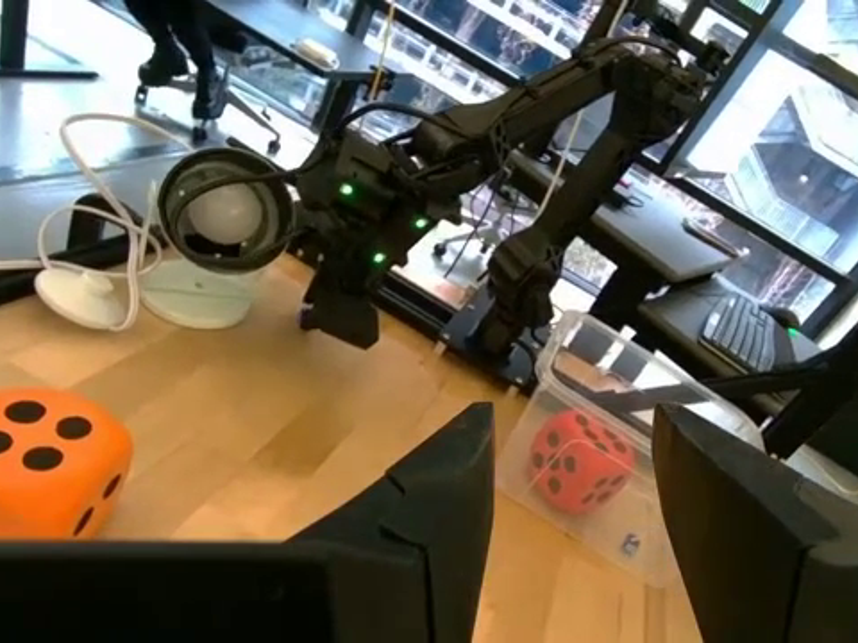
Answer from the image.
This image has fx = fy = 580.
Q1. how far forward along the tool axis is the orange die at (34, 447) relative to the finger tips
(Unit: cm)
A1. The orange die at (34, 447) is 17.4 cm ahead.

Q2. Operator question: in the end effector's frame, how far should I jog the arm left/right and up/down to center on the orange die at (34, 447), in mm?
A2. The sideways and vertical offset from the gripper's axis to the orange die at (34, 447) is 274 mm to the left and 112 mm down.

